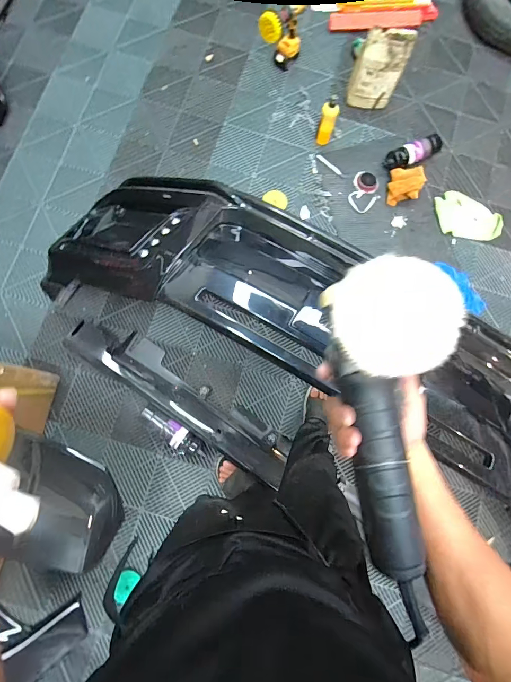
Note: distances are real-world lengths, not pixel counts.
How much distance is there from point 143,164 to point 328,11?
3.479ft

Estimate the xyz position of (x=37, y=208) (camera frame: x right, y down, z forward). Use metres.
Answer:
(-0.862, -0.524, 1.378)

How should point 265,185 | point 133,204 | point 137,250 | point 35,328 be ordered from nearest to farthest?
point 137,250 < point 133,204 < point 35,328 < point 265,185

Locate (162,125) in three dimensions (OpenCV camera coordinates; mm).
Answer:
(-392, -906, 1467)

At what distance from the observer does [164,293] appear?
88.4cm

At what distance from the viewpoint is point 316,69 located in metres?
1.504

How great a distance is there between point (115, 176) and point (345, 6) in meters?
1.282

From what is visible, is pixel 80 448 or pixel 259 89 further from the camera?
pixel 259 89

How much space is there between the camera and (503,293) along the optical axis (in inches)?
53.89

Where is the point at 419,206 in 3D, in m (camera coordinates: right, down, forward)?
(0.666, -0.550, 1.418)

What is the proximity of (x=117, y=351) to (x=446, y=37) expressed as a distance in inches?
78.60

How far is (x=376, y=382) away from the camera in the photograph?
37.3 cm

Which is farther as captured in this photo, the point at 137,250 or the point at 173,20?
the point at 173,20

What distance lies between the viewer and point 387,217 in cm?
141.3

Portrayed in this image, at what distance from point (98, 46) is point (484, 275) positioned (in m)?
1.925

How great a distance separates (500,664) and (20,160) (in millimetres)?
1883

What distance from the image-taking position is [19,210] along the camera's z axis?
137.2cm

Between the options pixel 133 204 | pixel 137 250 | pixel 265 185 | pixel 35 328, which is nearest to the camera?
pixel 137 250

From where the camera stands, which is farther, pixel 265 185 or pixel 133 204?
pixel 265 185

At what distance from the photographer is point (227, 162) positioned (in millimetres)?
1431

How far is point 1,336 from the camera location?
4.212ft

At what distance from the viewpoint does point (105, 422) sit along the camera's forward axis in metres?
1.283

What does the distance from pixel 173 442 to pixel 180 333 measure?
400 millimetres
